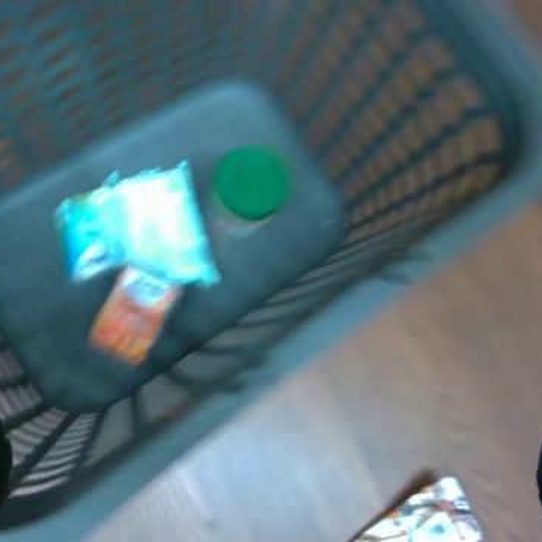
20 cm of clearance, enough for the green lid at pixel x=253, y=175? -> yes
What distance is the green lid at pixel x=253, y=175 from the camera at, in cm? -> 43.5 cm
